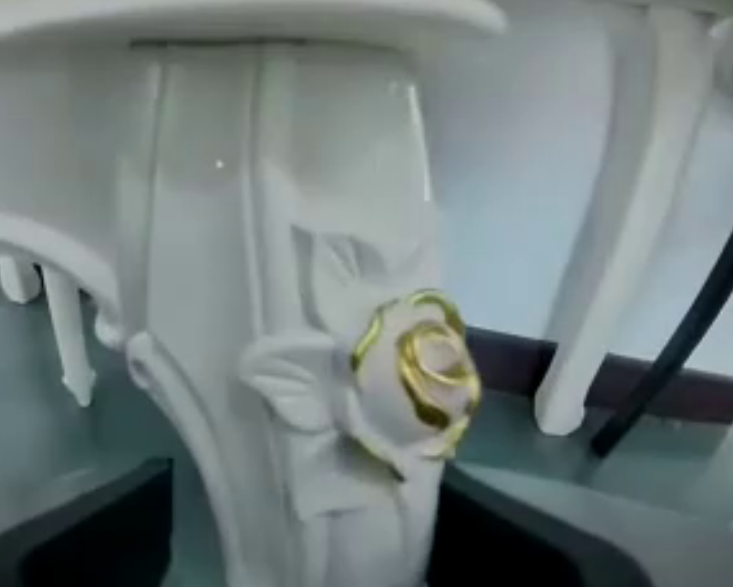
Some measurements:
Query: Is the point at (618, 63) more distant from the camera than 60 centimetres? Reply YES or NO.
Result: NO.
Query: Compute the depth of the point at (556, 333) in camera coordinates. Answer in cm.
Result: 56.0 centimetres.
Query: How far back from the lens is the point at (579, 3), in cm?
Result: 38.7 centimetres.
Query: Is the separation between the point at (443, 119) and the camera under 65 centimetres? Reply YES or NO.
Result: YES.
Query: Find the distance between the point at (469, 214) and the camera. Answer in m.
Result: 0.501 metres.
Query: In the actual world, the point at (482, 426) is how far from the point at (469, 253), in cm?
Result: 23.4 centimetres.
